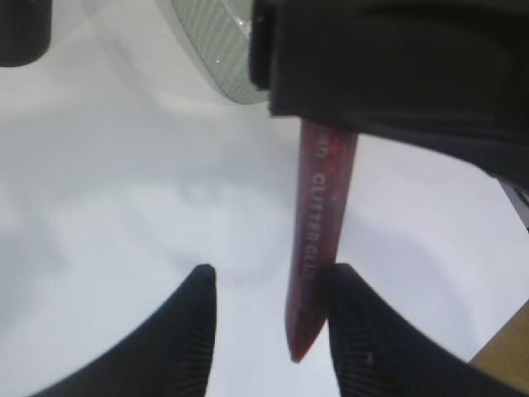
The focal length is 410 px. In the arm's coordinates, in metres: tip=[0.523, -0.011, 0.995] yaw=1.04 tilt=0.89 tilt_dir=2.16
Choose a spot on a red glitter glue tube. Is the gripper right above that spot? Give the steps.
Red glitter glue tube: at (318, 249)
Where the gripper would land: (121, 336)
Error right in the image ≈ 0.006 m
Error up in the image ≈ 0.009 m
Image right, in the arm's axes = (cos(yaw), sin(yaw)) = (cos(1.04), sin(1.04)) = (0.506, 0.862)
Image up, in the arm's axes = (-sin(yaw), cos(yaw)) = (-0.862, 0.506)
Move = error right × image right + error up × image up = 0.006 × (0.506, 0.862) + 0.009 × (-0.862, 0.506) = (-0.005, 0.010) m
New position = tip + move = (0.523, -0.011) + (-0.005, 0.010) = (0.518, -0.001) m
Distance to move = √((-0.005)² + 0.010²) = 0.011 m
Lined up (within 0.02 m)? 0.011 < 0.02, so yes
